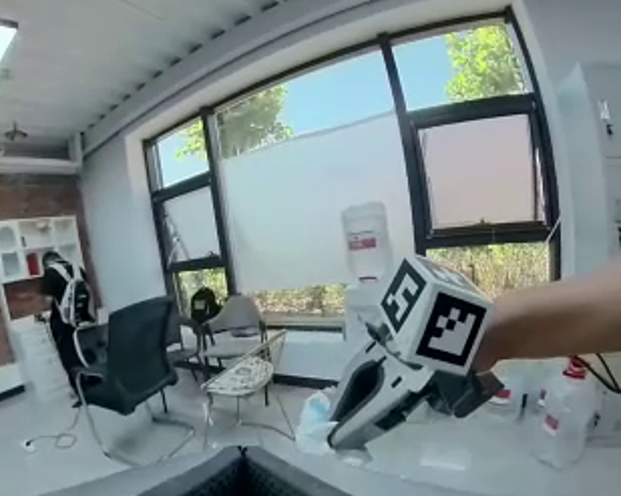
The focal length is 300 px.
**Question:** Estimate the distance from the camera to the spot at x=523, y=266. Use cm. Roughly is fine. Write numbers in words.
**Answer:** two hundred sixty-one centimetres

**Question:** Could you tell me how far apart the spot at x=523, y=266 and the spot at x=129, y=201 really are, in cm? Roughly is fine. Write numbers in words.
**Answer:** four hundred fifty-seven centimetres

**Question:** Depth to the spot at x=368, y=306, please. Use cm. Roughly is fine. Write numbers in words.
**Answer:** two hundred thirty-six centimetres

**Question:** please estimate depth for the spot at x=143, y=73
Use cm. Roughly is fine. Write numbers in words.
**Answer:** two hundred ninety-nine centimetres

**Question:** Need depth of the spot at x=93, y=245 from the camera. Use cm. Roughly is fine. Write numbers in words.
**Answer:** four hundred nine centimetres

